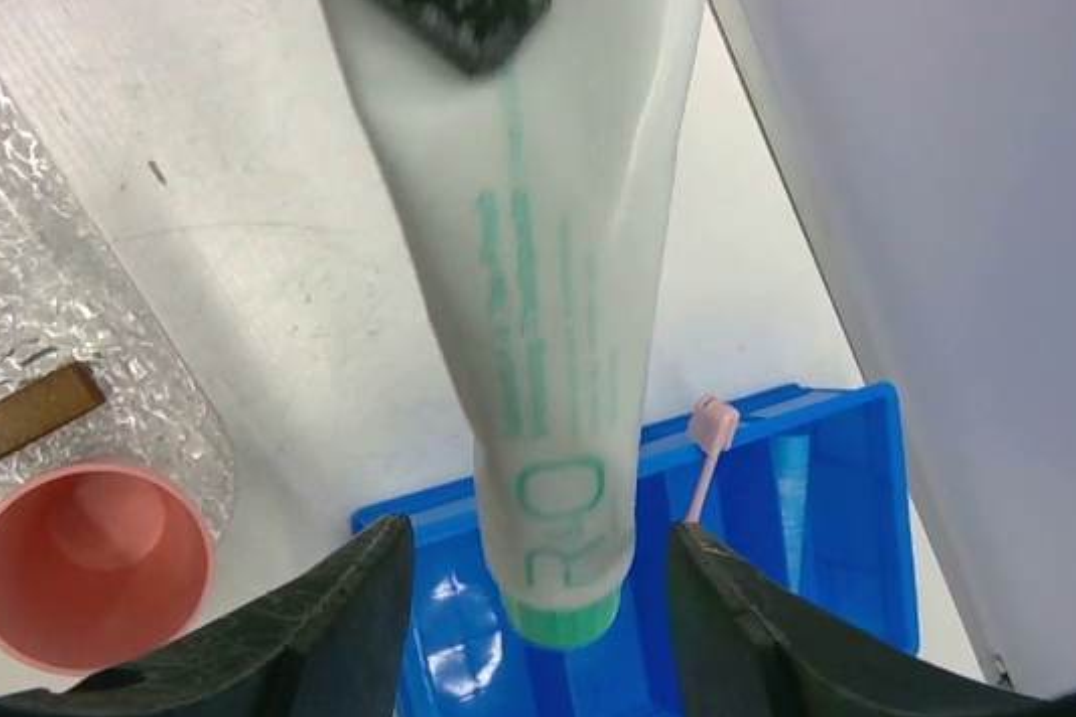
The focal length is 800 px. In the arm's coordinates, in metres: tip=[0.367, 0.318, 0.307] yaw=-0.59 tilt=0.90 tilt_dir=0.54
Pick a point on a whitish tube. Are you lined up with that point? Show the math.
Whitish tube: pixel (526, 172)
Going straight down, the gripper lands at: (536, 532)
Gap right in the picture: about -0.025 m
Gap up in the picture: about 0.053 m
Picture right, in the arm's axes = (cos(yaw), sin(yaw)) = (cos(-0.59), sin(-0.59)) = (0.831, -0.556)
Picture up, in the arm's axes = (-sin(yaw), cos(yaw)) = (0.556, 0.831)
Move = gap right * picture right + gap up * picture up = -0.025 * (0.831, -0.556) + 0.053 * (0.556, 0.831) = (0.009, 0.058) m
New position = tip + move = (0.367, 0.318) + (0.009, 0.058) = (0.376, 0.376) m
Length of the move = sqrt(0.009^2 + 0.058^2) = 0.059 m
Lined up (within 0.02 m)? 0.059 >= 0.02, so no
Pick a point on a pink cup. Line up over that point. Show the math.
Pink cup: pixel (93, 560)
Going straight down, the gripper lands at: (536, 532)
Gap right in the picture: about -0.083 m
Gap up in the picture: about -0.061 m
Picture right, in the arm's axes = (cos(yaw), sin(yaw)) = (cos(-0.59), sin(-0.59)) = (0.831, -0.556)
Picture up, in the arm's axes = (-sin(yaw), cos(yaw)) = (0.556, 0.831)
Move = gap right * picture right + gap up * picture up = -0.083 * (0.831, -0.556) + (-0.061) * (0.556, 0.831) = (-0.103, -0.005) m
New position = tip + move = (0.367, 0.318) + (-0.103, -0.005) = (0.264, 0.313) m
Length of the move = sqrt((-0.103)^2 + (-0.005)^2) = 0.103 m
Lined up before the move (within 0.02 m)? 0.103 >= 0.02, so no
